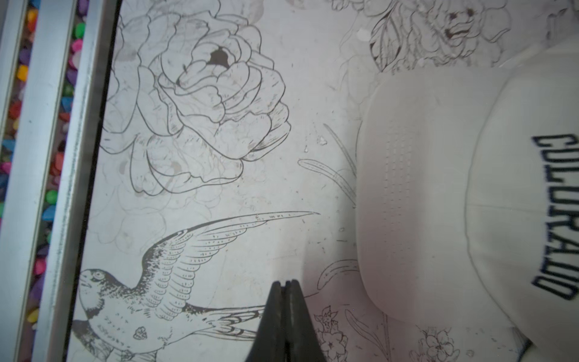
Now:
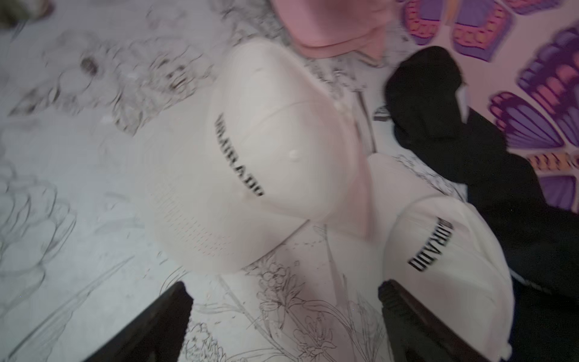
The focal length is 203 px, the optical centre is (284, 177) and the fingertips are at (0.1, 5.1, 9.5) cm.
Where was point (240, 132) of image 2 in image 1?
out of view
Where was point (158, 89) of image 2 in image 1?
[432, 26]
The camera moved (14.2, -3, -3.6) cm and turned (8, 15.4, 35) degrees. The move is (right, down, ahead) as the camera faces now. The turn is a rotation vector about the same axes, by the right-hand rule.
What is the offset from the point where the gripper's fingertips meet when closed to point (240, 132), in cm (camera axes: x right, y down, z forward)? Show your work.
Same point in image 1: out of view, so can't triangulate
Depth by eye ≈ 15.6 cm
Right of the camera ≈ -3.4 cm
Down from the camera ≈ -3.2 cm
From the fingertips = (right, down, depth) - fingertips = (-3.4, -3.2, 15.6) - (0.1, 5.1, 9.5) = (-3.5, -8.3, 6.1) cm
Is that point where the fingertips would close? no
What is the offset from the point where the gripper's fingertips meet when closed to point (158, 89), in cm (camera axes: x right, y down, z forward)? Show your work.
Same point in image 1: (432, 26)
Lens distortion: small
Without the rotation = (432, 26) rotated by (-8, -15.4, -35) degrees = (273, 43)
Disparity in x = 273 - 158 = 115 px
Pixels from centre = 273 - 284 = -11 px
Depth = (focal length × move right - pixels from centre × move ahead) / disparity = (203 × 14.2 - (-11) × (-3.6)) / 115 = (2882.6 - 39.6) / 115 = 2843 / 115 = 24.7 cm
Right of the camera ≈ -15.3 cm
Down from the camera ≈ -10.0 cm
From the fingertips = (right, down, depth) - fingertips = (-15.3, -10.0, 24.7) - (0.1, 5.1, 9.5) = (-15.4, -15.1, 15.2) cm
Is that point where the fingertips would close? no
